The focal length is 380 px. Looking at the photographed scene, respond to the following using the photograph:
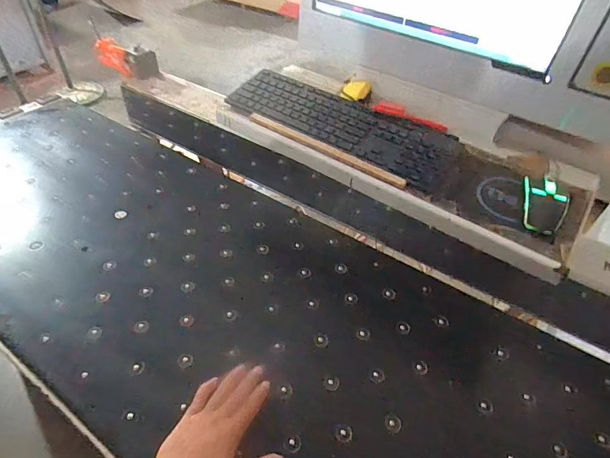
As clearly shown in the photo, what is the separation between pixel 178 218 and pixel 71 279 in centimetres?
22.4

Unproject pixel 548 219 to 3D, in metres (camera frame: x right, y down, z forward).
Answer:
(0.347, -0.014, 0.548)

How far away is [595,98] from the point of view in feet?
1.878

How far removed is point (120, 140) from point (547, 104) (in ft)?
3.197

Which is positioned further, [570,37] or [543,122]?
[543,122]

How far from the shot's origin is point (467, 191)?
605mm

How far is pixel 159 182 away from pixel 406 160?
1.876 ft

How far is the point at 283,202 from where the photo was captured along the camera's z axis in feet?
2.846

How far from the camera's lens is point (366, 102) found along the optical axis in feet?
2.382

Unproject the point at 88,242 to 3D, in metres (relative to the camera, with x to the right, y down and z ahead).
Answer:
(-0.428, 0.027, 0.759)

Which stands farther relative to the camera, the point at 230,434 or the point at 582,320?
the point at 582,320

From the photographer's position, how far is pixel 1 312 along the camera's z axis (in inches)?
25.07

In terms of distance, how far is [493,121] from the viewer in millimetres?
674

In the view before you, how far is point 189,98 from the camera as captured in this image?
37.77 inches

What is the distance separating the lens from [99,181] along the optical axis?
35.41 inches

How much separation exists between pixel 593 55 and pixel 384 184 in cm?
33.9

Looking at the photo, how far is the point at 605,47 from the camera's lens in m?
0.532

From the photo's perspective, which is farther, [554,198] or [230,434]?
[554,198]

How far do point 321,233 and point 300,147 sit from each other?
0.191m

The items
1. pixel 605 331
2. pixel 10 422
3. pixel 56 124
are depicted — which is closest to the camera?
pixel 605 331

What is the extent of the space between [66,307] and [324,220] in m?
0.499

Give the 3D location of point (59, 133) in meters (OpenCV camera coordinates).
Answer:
(-0.667, -0.258, 1.043)

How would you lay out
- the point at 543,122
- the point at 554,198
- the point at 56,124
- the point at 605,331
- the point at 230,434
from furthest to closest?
1. the point at 56,124
2. the point at 605,331
3. the point at 543,122
4. the point at 554,198
5. the point at 230,434
